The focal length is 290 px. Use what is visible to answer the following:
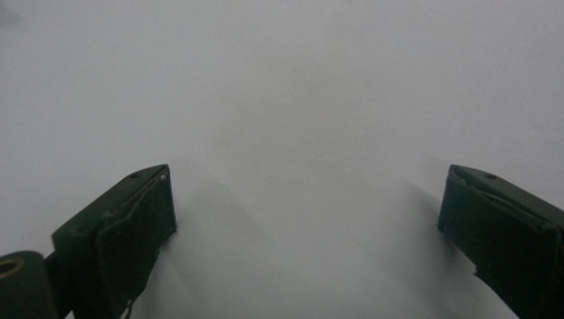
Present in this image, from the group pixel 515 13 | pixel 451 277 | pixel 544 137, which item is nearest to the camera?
pixel 451 277

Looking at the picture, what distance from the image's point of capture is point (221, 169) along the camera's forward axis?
0.353 feet

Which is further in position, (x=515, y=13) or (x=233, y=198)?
(x=515, y=13)

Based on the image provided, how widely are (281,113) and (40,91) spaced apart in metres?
0.105

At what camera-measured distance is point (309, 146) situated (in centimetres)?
11.2

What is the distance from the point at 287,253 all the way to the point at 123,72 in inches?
4.19

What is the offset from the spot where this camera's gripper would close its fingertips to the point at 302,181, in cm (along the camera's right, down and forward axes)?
(-0.1, 0.2, -0.7)

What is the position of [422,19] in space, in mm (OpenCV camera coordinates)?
(71, -71, 145)

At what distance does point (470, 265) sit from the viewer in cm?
8.8

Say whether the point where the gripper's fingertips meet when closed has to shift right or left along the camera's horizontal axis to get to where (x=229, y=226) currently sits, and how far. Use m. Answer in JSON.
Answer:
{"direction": "left", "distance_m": 0.027}

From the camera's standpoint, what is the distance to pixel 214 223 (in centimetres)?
9.8

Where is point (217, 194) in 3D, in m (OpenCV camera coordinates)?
(-0.023, 0.013, 0.103)

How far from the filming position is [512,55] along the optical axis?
13.3 cm

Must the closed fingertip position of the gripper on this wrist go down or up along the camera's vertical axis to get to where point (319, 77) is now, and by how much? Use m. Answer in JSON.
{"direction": "up", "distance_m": 0.042}

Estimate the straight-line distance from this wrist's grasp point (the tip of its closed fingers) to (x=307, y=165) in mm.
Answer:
6

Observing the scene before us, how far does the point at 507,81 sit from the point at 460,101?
2.6 cm

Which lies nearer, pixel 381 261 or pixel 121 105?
pixel 381 261

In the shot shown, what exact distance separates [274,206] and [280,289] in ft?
0.087

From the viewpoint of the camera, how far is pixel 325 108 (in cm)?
12.0

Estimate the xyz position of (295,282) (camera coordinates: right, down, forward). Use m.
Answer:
(0.005, 0.039, 0.090)

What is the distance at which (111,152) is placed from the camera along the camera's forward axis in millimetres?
111

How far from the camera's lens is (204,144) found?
0.368ft

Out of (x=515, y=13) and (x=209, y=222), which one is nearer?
(x=209, y=222)

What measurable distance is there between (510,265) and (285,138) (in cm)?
7.7

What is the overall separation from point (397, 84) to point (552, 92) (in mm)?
67

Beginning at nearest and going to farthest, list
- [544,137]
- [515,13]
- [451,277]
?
[451,277] → [544,137] → [515,13]

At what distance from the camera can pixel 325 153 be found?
0.110m
